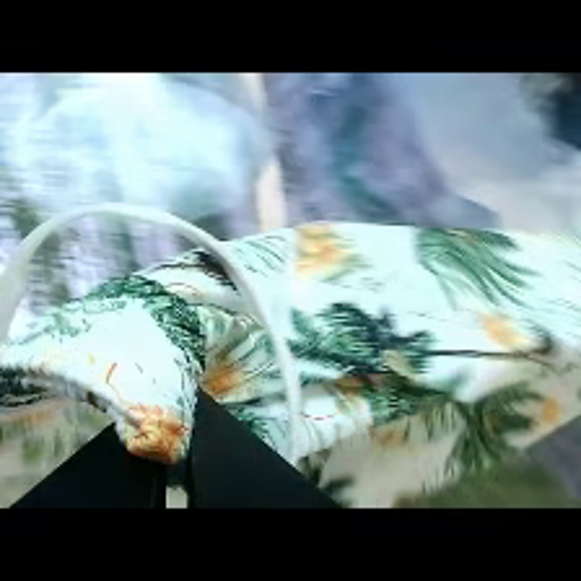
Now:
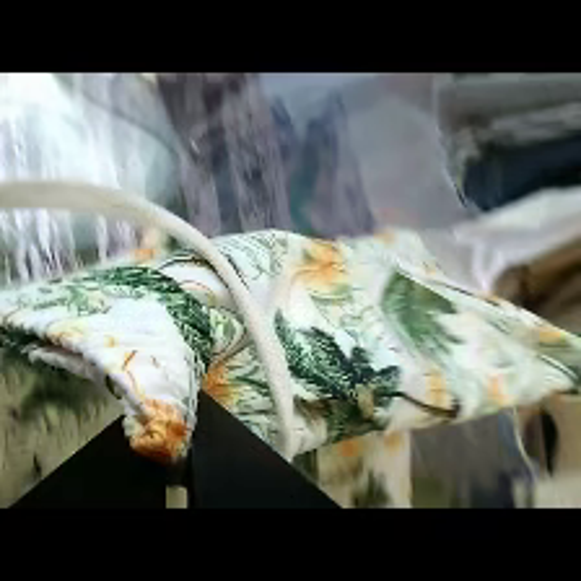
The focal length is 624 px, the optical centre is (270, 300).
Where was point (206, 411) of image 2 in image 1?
on the gripper
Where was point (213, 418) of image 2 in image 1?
on the gripper
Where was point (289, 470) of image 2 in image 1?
on the gripper
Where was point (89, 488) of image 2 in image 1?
on the gripper
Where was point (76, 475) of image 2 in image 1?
on the gripper
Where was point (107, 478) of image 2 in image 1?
on the gripper
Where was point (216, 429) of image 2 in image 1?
on the gripper
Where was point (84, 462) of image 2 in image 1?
on the gripper
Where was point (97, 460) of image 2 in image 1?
on the gripper
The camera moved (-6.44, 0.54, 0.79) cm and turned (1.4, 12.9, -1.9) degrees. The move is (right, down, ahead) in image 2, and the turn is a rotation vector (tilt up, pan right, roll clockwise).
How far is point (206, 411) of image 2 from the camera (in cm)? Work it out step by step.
Same point in image 1: it moves with the camera, so can't triangulate
Depth ≈ 13.6 cm
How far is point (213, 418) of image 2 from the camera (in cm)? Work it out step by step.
Same point in image 1: it moves with the camera, so can't triangulate
Depth ≈ 13.2 cm
